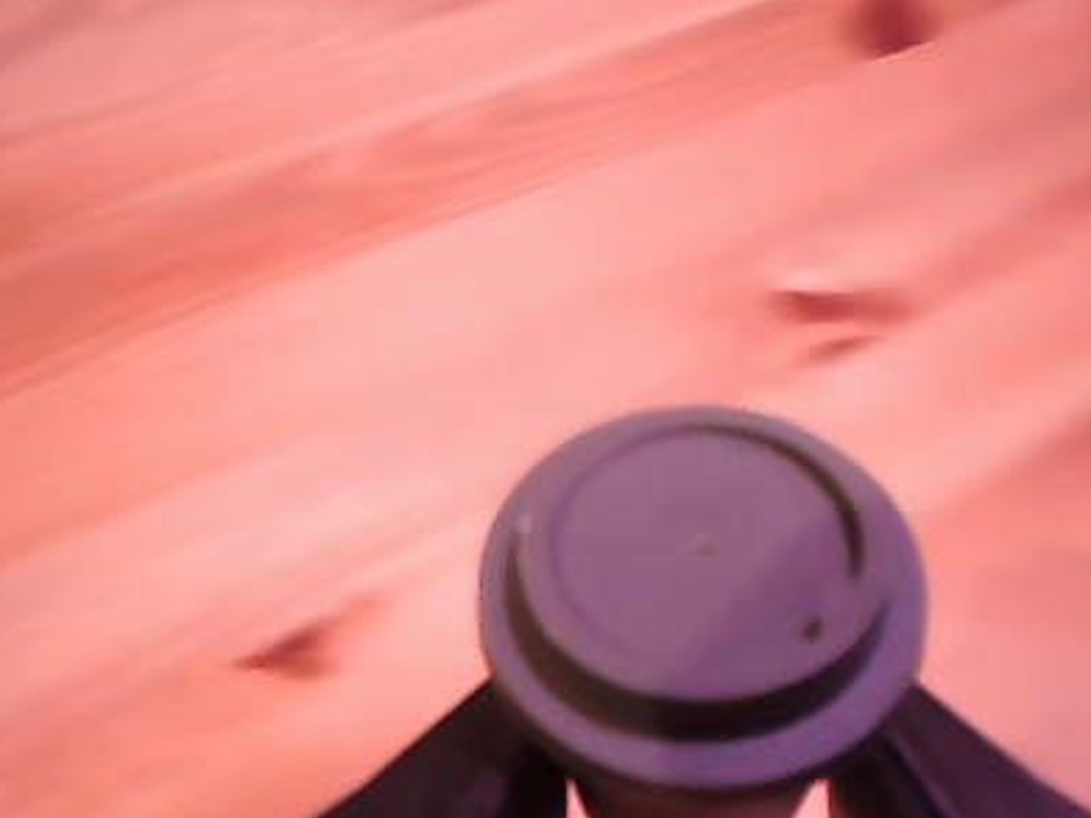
the dark coffee capsule aperture needed: 3.2 cm
distance camera to the dark coffee capsule: 8.7 cm
